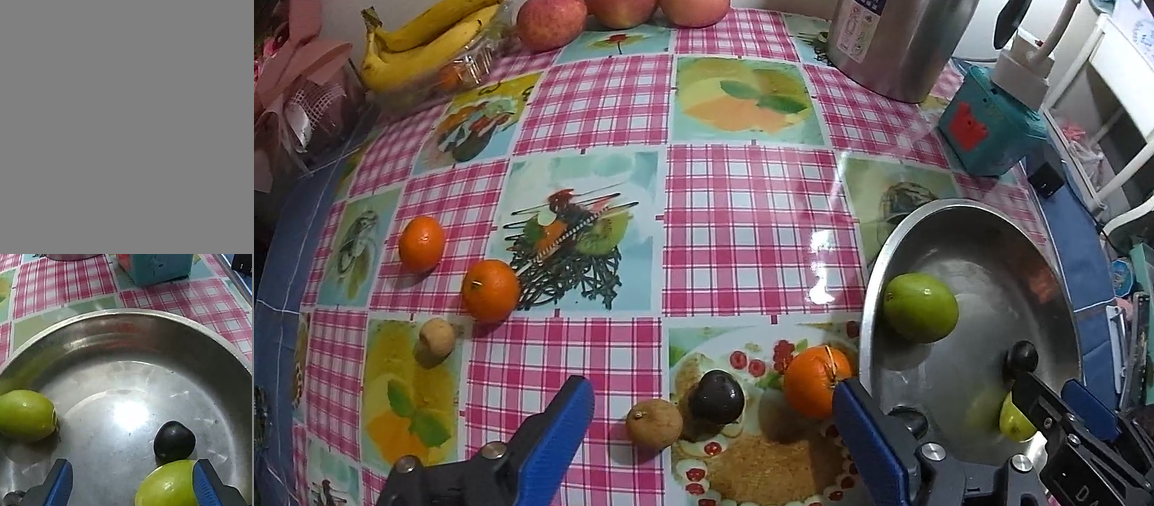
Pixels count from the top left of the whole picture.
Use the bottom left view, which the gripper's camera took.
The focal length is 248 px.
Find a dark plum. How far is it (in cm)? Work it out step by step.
Location: (174, 441)
Edges: (153, 446), (194, 435)
Size in pixels = √((194 - 153)² + (446 - 435)²) = 42 px
True size ≈ 2.9 cm
Depth = focal length · true size / size in pixels = 248 · 2.9 / 42 = 17.1 cm
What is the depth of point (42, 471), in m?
0.179
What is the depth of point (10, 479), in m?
0.175
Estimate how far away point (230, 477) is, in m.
0.165
